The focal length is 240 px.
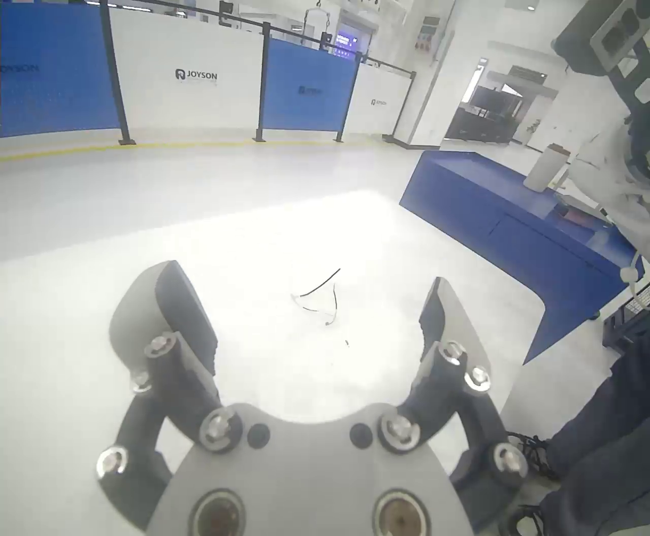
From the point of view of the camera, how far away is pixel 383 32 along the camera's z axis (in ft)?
13.061

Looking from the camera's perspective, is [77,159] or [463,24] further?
[463,24]

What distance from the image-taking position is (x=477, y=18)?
3.421 m

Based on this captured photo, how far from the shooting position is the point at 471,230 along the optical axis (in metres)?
0.719

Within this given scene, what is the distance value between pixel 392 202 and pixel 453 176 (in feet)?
0.625

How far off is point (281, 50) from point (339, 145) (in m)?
1.467

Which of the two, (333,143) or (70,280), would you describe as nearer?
(70,280)

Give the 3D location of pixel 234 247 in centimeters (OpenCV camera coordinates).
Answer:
(-15.8, -4.0, 47.3)

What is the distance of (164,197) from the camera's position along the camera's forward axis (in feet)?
5.687

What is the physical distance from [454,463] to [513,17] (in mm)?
7504

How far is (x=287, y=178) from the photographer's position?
2422 millimetres

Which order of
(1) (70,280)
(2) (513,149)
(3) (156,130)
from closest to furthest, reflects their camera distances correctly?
(1) (70,280) < (3) (156,130) < (2) (513,149)

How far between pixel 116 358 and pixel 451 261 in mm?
673

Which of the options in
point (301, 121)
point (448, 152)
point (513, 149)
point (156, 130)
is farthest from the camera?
point (513, 149)

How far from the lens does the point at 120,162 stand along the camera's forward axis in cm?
200.6

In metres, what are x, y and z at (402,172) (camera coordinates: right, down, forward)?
(1.211, -1.320, 3.349)

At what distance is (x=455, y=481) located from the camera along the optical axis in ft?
0.211

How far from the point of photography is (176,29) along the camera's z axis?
6.519 feet

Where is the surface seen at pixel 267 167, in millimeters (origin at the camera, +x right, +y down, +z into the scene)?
(-503, -1056, 2538)

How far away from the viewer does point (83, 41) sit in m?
1.653

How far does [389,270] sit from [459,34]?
202.56 inches

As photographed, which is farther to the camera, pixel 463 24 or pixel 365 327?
pixel 463 24

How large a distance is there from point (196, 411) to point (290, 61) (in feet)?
11.953
